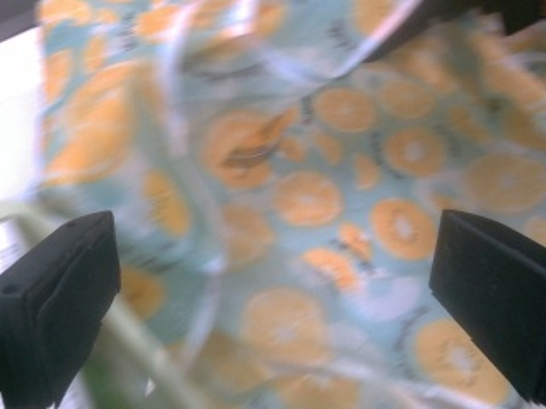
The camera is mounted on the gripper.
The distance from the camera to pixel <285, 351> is 213 mm.
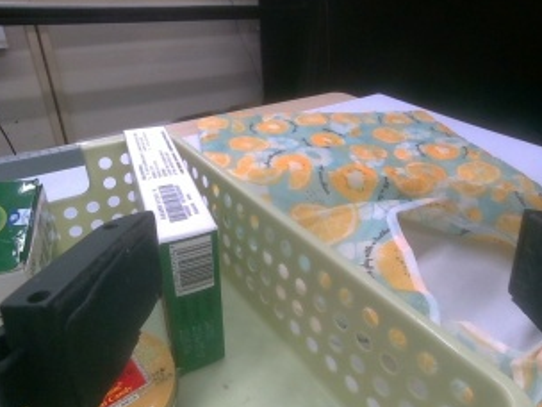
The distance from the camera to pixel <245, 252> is 249 mm.
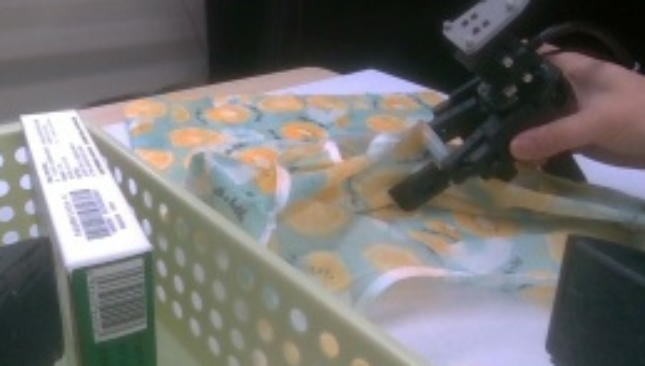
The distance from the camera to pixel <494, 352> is 297 mm.
